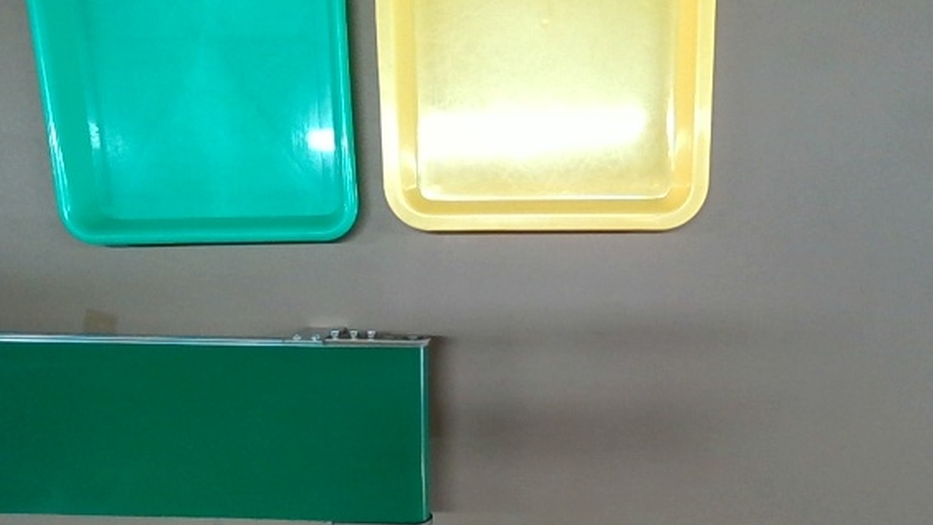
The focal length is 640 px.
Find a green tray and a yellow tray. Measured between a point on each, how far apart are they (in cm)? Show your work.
Green tray: at (194, 78), depth ~ 53.0 cm
Yellow tray: at (547, 58), depth ~ 52.1 cm
Offset in the image plane ~ 29.6 cm
Depth offset = 53.0 - 52.1 = 0.9 cm
Distance = sqrt(offset in the image plane**2 + depth offset**2) = sqrt(29.6**2 + 0.9**2) = 29.6 cm
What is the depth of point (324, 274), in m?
0.557
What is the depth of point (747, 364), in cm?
56.5
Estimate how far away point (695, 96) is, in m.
0.506
